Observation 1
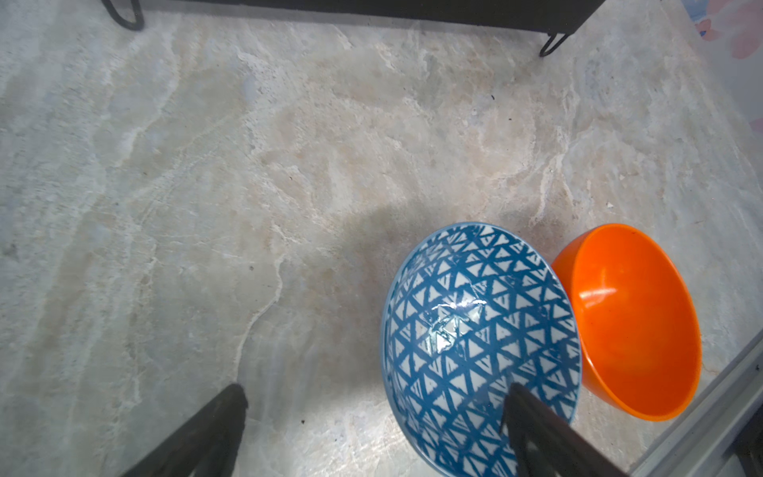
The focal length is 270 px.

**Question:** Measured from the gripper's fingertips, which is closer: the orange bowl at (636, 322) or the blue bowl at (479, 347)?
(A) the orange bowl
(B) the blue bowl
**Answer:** B

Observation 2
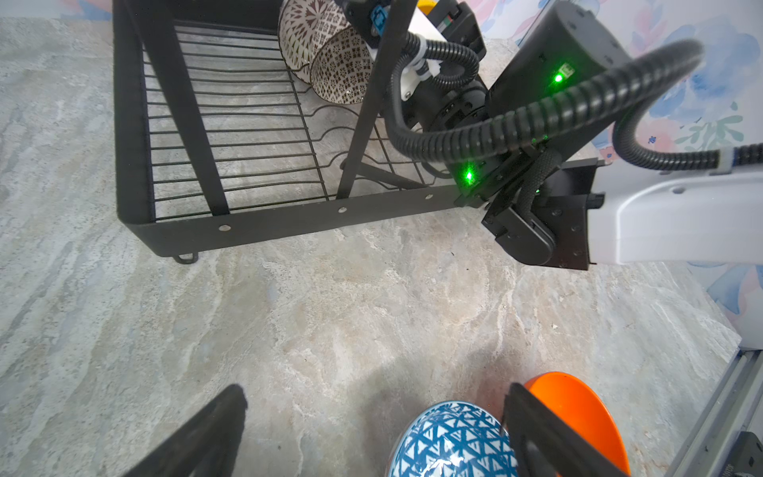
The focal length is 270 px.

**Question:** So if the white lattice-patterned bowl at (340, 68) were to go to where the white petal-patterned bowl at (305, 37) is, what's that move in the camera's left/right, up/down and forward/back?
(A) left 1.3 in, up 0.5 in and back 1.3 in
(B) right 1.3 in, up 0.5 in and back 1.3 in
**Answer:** A

